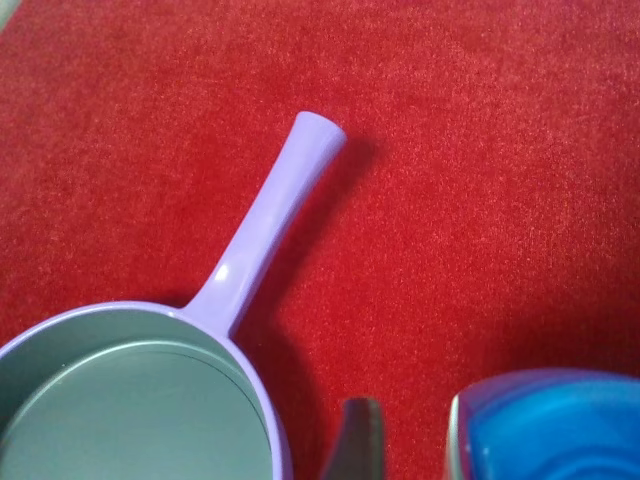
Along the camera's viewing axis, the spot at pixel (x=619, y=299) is 10 inches out.
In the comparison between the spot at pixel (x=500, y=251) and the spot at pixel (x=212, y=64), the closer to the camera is the spot at pixel (x=500, y=251).
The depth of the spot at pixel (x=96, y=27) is 15 inches.
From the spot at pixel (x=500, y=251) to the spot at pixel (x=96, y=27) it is 11 inches.
